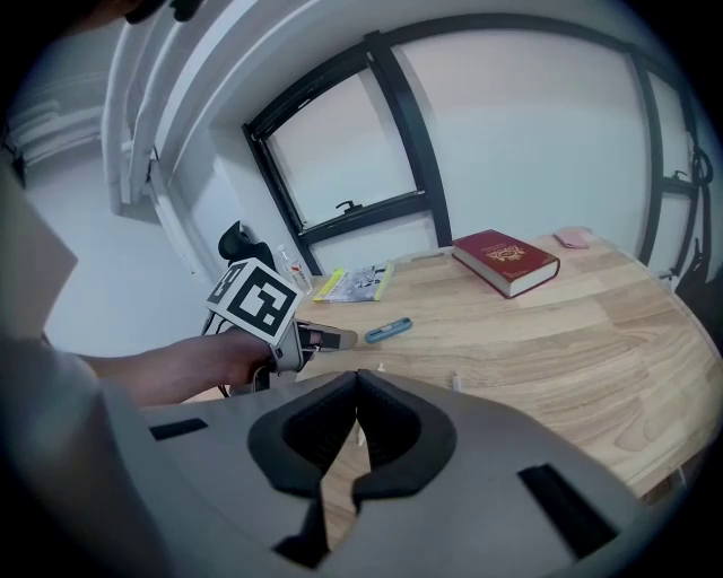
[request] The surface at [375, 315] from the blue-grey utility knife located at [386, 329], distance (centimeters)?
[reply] 8.2cm.
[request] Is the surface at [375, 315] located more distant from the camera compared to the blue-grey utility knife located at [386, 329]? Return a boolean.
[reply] True
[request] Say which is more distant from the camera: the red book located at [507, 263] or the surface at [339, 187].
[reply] The surface at [339, 187].
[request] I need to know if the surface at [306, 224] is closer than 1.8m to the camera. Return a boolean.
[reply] True
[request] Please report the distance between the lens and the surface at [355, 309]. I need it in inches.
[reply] 19.4in.
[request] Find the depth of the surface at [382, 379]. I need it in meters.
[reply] 0.092m.
